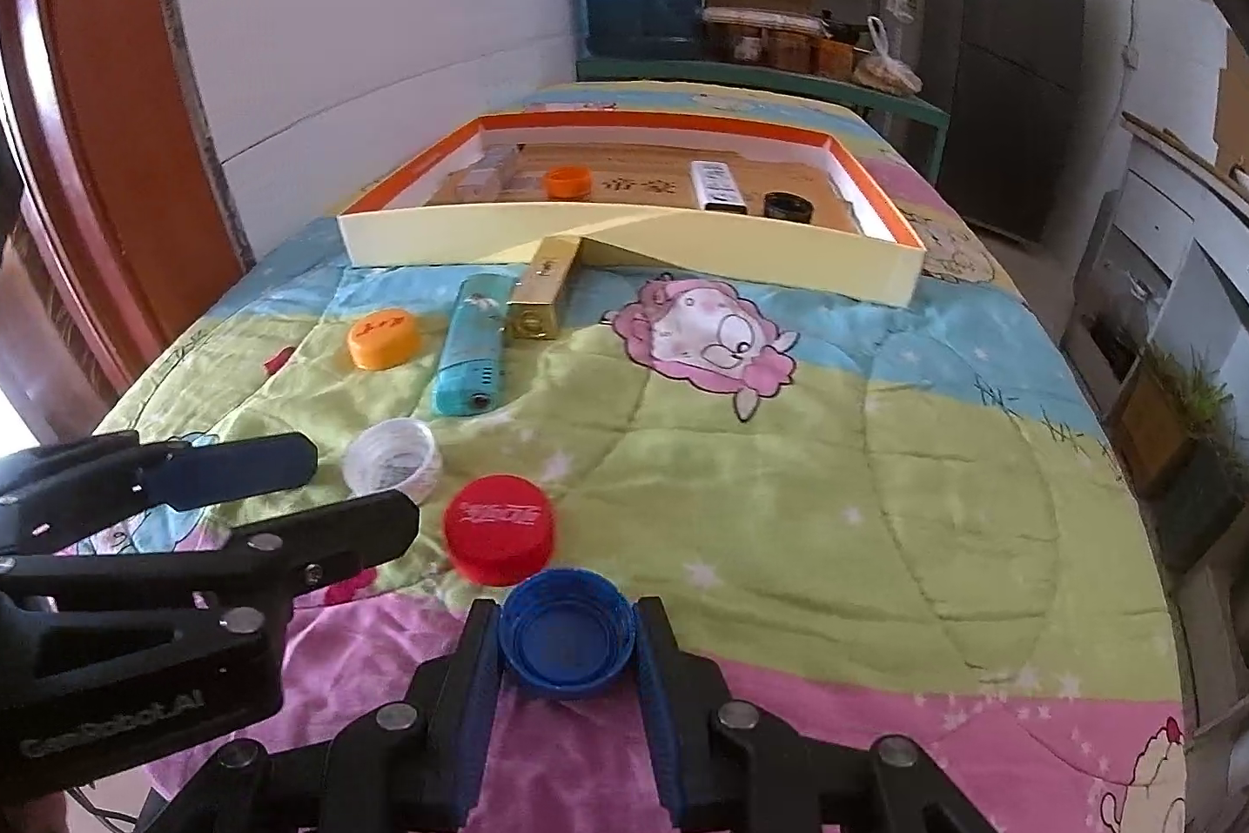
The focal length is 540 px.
First claim: the orange lid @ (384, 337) is nearer the camera than the blue cap @ (567, 623). Second claim: the blue cap @ (567, 623) is nearer the camera than the orange lid. Which is false, the second claim or the first claim?
the first claim

With +z pointing forward from the camera, does the orange lid have the lesser z coordinate compared with the blue cap @ (567, 623)?
no

If y counts upward from the bottom of the image, does max(y of the orange lid, y of the red cap @ (500, 526)) equal the y of the orange lid?
yes

